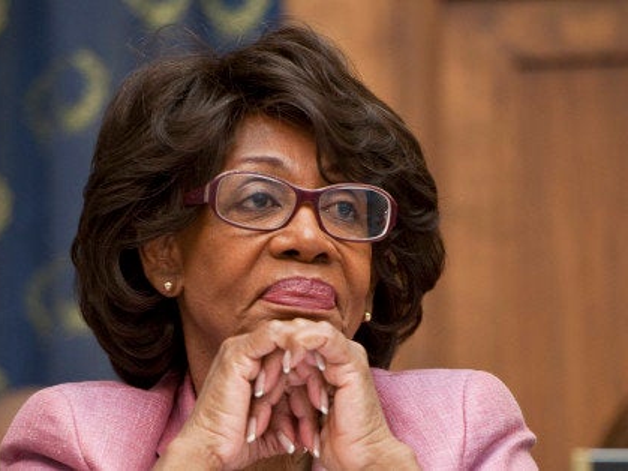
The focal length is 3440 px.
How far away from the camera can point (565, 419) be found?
713cm

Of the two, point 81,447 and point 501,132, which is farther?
point 501,132

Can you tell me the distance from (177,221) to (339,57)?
1.32 ft

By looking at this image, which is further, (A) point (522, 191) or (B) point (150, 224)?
(A) point (522, 191)

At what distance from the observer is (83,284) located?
466 centimetres

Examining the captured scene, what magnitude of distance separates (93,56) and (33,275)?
504 millimetres

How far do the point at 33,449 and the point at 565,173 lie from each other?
2987mm

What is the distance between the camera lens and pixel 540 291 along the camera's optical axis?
23.5 feet

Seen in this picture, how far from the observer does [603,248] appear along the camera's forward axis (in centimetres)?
716

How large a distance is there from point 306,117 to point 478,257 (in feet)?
9.32

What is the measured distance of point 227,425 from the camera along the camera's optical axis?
4.11m

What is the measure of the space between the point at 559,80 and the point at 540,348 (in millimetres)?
565

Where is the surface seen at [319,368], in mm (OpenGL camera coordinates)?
(7, -160, -4156)

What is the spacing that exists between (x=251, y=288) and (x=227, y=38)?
279 cm

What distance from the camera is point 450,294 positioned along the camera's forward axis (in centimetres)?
717

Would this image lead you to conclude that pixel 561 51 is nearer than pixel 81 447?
No

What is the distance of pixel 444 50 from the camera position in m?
7.27

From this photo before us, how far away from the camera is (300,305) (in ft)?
13.8

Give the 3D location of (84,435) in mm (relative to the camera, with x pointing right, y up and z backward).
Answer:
(-284, -248, -4264)

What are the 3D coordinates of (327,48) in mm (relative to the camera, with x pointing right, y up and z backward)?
(18, 251, -4625)

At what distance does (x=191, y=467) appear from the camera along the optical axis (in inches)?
159
